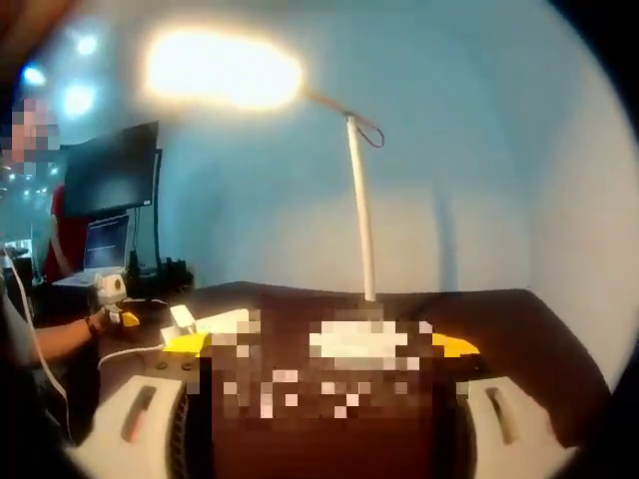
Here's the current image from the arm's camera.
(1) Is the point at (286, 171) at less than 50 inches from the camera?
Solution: Yes
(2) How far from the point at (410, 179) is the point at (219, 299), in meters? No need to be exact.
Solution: 0.72 meters
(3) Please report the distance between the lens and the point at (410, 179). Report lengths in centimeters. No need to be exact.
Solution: 54 centimeters
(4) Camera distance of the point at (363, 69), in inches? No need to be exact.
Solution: 23 inches
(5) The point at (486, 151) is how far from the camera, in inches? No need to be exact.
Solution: 16 inches
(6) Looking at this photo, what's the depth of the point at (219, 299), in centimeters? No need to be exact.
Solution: 65 centimeters
